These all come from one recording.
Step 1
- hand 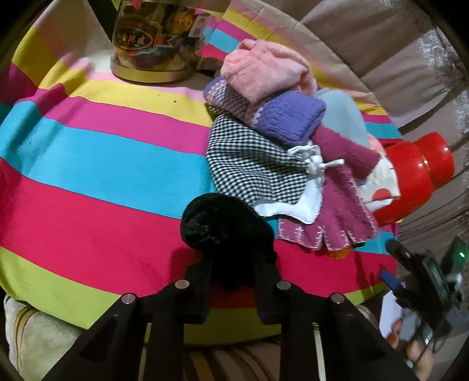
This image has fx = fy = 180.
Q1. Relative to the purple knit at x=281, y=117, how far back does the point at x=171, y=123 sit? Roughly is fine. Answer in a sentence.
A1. The depth of the point at x=171, y=123 minus the depth of the purple knit at x=281, y=117 comes out to 4 cm.

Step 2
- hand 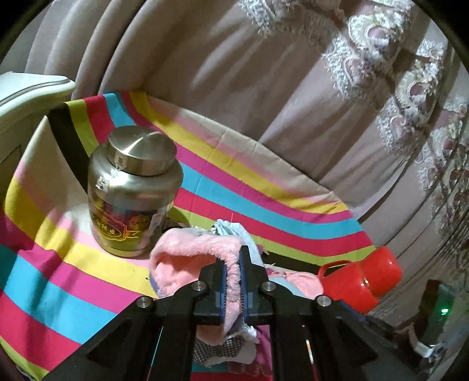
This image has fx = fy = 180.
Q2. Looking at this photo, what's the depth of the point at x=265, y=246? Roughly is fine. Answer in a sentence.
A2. The scene depth at the point at x=265, y=246 is 45 cm.

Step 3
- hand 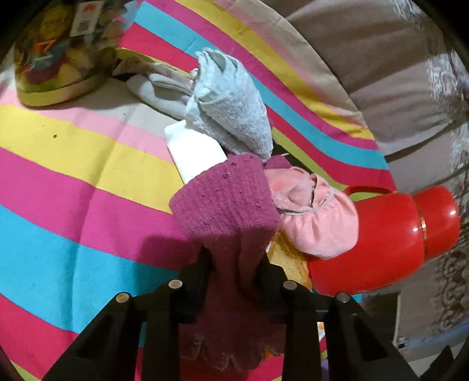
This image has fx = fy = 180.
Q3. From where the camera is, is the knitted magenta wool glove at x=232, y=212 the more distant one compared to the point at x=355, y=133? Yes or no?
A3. no

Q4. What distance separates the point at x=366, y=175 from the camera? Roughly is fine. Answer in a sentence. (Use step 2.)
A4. The z-distance from the camera to the point at x=366, y=175 is 52 cm.

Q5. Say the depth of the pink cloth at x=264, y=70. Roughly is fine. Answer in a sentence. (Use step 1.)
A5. The distance between the lens and the pink cloth at x=264, y=70 is 12 cm.

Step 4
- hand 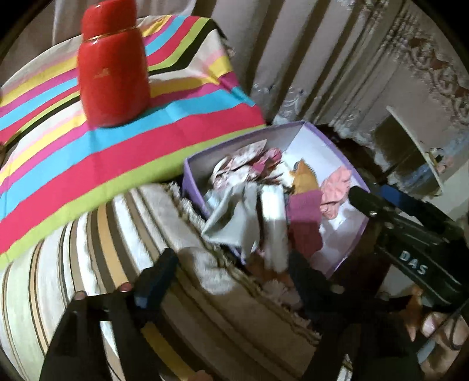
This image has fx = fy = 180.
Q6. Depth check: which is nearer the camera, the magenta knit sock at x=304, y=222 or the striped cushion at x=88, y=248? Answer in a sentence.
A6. Measured from the camera, the closer of the magenta knit sock at x=304, y=222 and the striped cushion at x=88, y=248 is the striped cushion.

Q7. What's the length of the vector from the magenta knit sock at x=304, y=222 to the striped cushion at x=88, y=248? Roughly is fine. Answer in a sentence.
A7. The 3D distance between the magenta knit sock at x=304, y=222 and the striped cushion at x=88, y=248 comes to 29 cm.

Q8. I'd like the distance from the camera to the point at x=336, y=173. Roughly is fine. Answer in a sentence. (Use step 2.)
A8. The point at x=336, y=173 has a depth from the camera of 59 cm.

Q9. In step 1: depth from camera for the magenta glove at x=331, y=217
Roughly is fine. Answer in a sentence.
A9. Seen from the camera, the magenta glove at x=331, y=217 lies at a depth of 16 cm.

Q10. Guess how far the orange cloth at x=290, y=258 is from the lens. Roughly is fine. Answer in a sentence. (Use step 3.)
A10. In camera coordinates, the orange cloth at x=290, y=258 has a depth of 18 cm.

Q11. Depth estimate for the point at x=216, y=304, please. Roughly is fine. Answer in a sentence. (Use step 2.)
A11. The distance from the camera to the point at x=216, y=304 comes out to 7 cm.

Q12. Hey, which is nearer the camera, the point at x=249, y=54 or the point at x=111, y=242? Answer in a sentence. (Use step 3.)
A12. Between the point at x=111, y=242 and the point at x=249, y=54, the nearer to the camera turns out to be the point at x=111, y=242.

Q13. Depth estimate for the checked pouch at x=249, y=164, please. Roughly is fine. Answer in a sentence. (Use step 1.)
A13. The checked pouch at x=249, y=164 is at a depth of 16 cm.

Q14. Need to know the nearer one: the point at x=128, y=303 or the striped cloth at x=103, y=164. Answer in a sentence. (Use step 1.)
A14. Out of the point at x=128, y=303 and the striped cloth at x=103, y=164, closest to the camera is the point at x=128, y=303.

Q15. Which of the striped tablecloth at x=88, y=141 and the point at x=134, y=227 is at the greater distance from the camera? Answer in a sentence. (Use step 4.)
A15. Between the point at x=134, y=227 and the striped tablecloth at x=88, y=141, the one that lies farther from the camera is the striped tablecloth at x=88, y=141.

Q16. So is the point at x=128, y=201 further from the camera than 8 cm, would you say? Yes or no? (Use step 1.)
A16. yes

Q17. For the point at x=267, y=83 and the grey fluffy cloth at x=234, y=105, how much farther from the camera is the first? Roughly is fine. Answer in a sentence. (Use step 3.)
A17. The front-to-back separation from the grey fluffy cloth at x=234, y=105 back to the point at x=267, y=83 is 23 cm.

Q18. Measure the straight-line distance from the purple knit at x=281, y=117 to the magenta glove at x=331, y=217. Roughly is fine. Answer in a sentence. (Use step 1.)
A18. The magenta glove at x=331, y=217 lies at a distance from the purple knit at x=281, y=117 of about 10 cm.

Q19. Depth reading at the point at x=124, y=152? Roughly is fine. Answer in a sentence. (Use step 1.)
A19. The point at x=124, y=152 lies at roughly 14 cm from the camera.

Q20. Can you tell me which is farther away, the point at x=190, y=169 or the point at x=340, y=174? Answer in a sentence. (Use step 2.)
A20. Between the point at x=190, y=169 and the point at x=340, y=174, the greater distance from the camera belongs to the point at x=340, y=174.

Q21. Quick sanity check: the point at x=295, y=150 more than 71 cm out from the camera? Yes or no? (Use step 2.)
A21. no

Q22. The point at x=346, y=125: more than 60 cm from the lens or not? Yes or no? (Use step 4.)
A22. yes

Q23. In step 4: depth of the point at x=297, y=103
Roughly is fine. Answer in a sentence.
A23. The estimated depth of the point at x=297, y=103 from the camera is 93 cm.

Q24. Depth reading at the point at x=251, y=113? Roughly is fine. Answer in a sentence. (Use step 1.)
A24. The point at x=251, y=113 appears at a camera distance of 15 cm.

